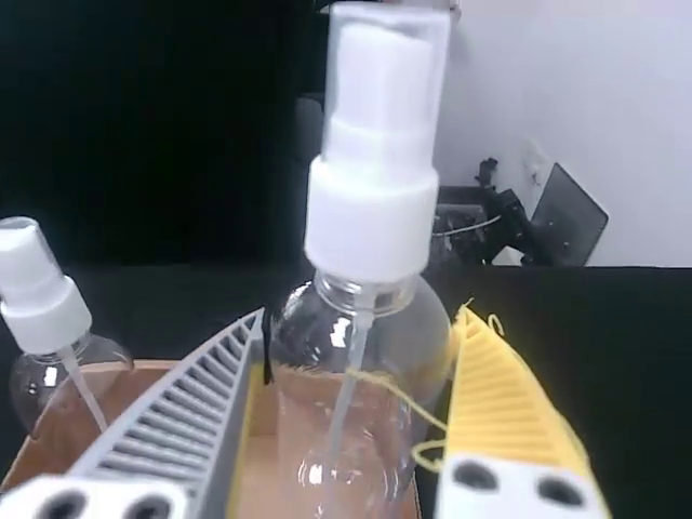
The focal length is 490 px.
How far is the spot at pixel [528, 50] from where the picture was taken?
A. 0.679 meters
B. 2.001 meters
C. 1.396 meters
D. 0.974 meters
C. 1.396 meters
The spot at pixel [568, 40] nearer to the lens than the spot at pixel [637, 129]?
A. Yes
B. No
B. No
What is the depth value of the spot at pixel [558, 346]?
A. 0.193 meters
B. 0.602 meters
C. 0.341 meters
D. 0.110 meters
C. 0.341 meters
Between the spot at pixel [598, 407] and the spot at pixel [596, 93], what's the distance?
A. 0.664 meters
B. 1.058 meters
B. 1.058 meters
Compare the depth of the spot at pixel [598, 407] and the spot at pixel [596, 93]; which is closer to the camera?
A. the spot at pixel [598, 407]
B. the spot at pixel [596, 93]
A. the spot at pixel [598, 407]
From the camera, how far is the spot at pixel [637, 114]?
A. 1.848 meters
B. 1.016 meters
B. 1.016 meters
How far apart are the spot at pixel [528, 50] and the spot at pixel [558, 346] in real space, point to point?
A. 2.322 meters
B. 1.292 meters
B. 1.292 meters
